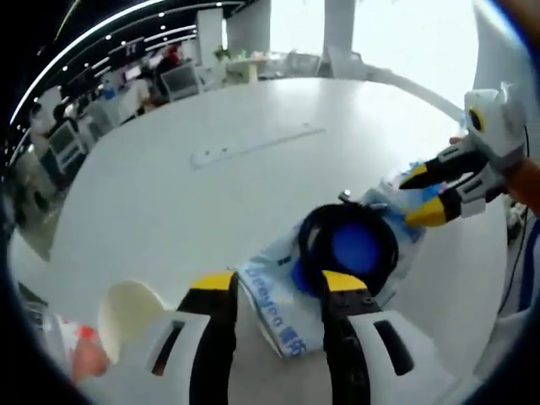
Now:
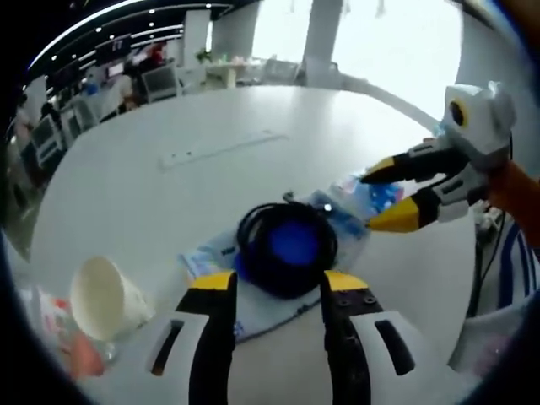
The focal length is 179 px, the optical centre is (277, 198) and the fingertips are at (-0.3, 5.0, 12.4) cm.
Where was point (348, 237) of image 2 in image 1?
[405, 239]
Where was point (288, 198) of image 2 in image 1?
[345, 198]
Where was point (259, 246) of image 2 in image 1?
[317, 253]
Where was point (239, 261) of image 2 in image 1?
[295, 270]
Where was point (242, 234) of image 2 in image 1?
[302, 242]
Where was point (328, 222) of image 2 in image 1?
[387, 223]
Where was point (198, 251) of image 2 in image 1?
[252, 263]
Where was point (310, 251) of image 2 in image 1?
[372, 256]
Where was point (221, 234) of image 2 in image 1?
[275, 242]
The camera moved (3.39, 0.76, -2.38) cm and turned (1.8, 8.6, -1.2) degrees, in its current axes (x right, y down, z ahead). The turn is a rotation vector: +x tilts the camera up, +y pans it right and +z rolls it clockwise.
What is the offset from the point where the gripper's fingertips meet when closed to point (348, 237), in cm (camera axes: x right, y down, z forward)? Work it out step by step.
Same point in image 1: (405, 239)
Lens distortion: too large to triangulate
Depth by eye: about 21.3 cm
Right of the camera: about 9.2 cm
Down from the camera: about 5.0 cm
Offset = (right, down, depth) - fingertips = (9.2, 5.0, 21.3) - (-0.3, 5.0, 12.4) = (9.5, 0.0, 8.9) cm
Between the fingers? no
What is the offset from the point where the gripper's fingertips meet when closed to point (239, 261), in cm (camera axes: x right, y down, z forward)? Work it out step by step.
Same point in image 1: (295, 270)
Lens distortion: too large to triangulate
Depth by eye: about 17.9 cm
Right of the camera: about -4.0 cm
Down from the camera: about 6.7 cm
Offset = (right, down, depth) - fingertips = (-4.0, 6.7, 17.9) - (-0.3, 5.0, 12.4) = (-3.7, 1.7, 5.5) cm
Between the fingers? no
